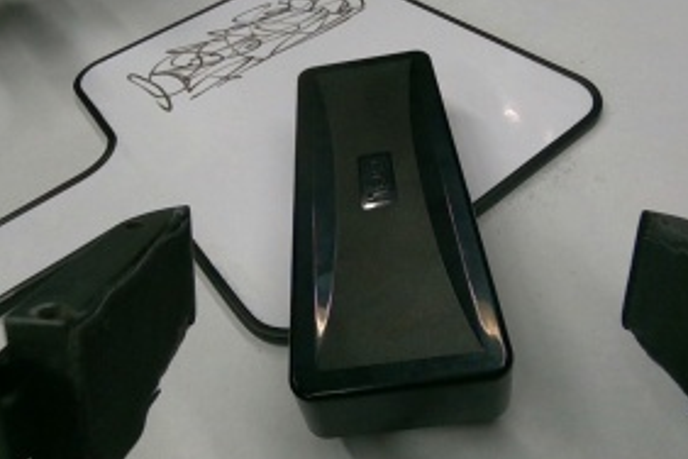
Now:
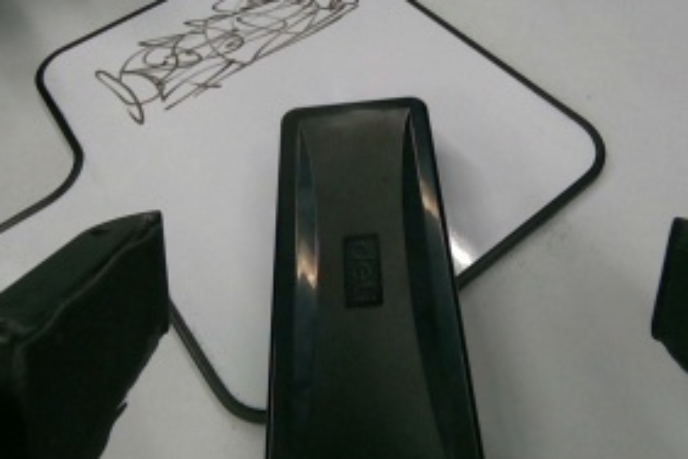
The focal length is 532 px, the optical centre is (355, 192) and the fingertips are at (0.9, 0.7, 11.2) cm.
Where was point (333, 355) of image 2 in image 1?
[351, 243]
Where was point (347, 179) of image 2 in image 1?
[359, 114]
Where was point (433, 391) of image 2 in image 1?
[449, 265]
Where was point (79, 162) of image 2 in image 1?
[111, 144]
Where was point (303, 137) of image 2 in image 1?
[318, 87]
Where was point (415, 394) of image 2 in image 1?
[432, 269]
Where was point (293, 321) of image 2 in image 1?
[313, 228]
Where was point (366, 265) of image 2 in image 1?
[380, 176]
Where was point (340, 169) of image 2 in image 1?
[352, 107]
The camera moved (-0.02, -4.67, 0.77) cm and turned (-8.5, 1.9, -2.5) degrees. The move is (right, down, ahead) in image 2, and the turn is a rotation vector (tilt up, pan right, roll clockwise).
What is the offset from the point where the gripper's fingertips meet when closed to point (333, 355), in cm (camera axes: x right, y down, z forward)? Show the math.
In image 1: (351, 243)
Lens distortion: small
With the camera's turn undone = (351, 243) rotated by (8.5, -1.9, 2.5) degrees = (333, 163)
Parallax in y = 163 - 355 = -192 px
Pixels from centre = 163 - 192 = -29 px
Depth = (focal length * move down - pixels from centre * move ahead) / parallax = (532 * (-4.67) - (-29) * 0.77) / (-192) = (-2484.44 - (-22.33)) / (-192) = -2462.11 / (-192) = 12.8 cm
Right of the camera = (x - centre x) * depth / focal length = (333 - 355) * 12.8 / 532 = -0.5 cm
Down from the camera = (y - centre y) * depth / focal length = (355 - 192) * 12.8 / 532 = 3.9 cm
Offset = (right, down, depth) - fingertips = (-0.5, 3.9, 12.8) - (0.9, 0.7, 11.2) = (-1.4, 3.2, 1.6) cm
Would closing now pinch that exact spot? no
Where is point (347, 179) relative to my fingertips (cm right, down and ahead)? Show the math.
In image 1: (359, 114)
Lens distortion: small
With the camera's turn undone = (359, 114) rotated by (8.5, -1.9, 2.5) degrees = (346, 31)
Parallax in y = 31 - 179 = -148 px
Pixels from centre = 31 - 192 = -161 px
Depth = (focal length * move down - pixels from centre * move ahead) / parallax = (532 * (-4.67) - (-161) * 0.77) / (-148) = (-2484.44 - (-123.97)) / (-148) = -2360.47 / (-148) = 15.9 cm
Right of the camera = (x - centre x) * depth / focal length = (347 - 355) * 15.9 / 532 = -0.2 cm
Down from the camera = (y - centre y) * depth / focal length = (179 - 192) * 15.9 / 532 = -0.4 cm
Offset = (right, down, depth) - fingertips = (-0.2, -0.4, 15.9) - (0.9, 0.7, 11.2) = (-1.1, -1.1, 4.7) cm
Would closing now pinch that exact spot? no
